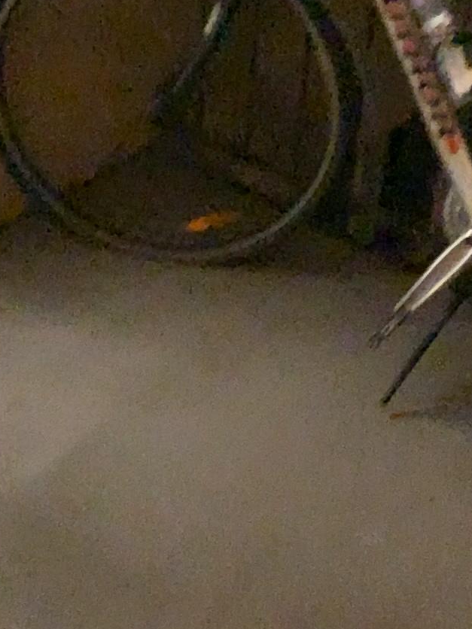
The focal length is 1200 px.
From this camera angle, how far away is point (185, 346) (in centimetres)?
210

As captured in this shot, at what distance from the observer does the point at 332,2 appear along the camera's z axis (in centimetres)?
210

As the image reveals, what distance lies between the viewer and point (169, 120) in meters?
2.30

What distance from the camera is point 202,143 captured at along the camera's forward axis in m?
2.69

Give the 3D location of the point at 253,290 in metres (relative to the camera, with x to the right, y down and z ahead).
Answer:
(0.03, -0.05, 2.26)

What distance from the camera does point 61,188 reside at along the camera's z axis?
2459mm

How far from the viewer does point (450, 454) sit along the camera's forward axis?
1926mm

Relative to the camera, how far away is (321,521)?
70.2 inches

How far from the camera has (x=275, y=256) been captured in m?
2.38

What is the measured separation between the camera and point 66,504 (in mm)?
1779
